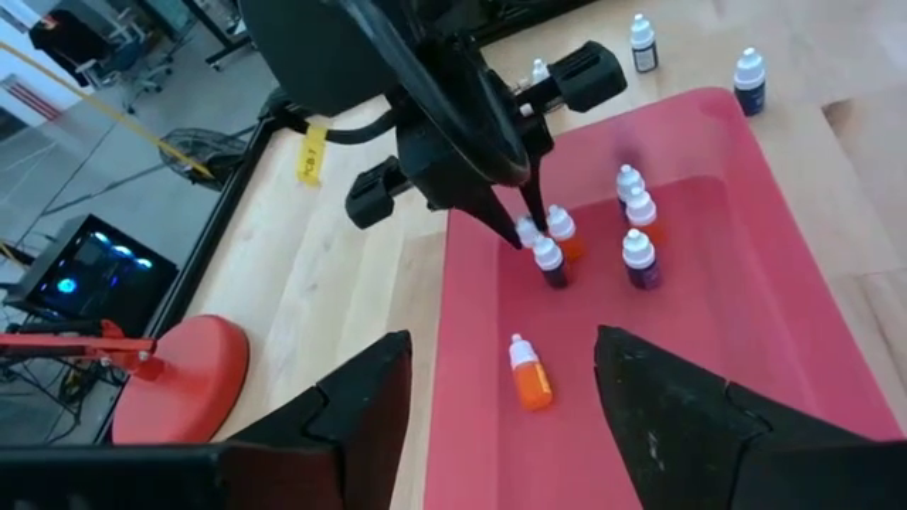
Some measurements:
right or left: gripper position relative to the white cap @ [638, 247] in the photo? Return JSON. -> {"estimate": "left"}
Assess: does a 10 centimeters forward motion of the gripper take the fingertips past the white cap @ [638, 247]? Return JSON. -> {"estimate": false}
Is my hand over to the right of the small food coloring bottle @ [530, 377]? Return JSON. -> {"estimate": false}
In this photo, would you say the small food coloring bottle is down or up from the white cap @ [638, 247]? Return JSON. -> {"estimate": "down"}
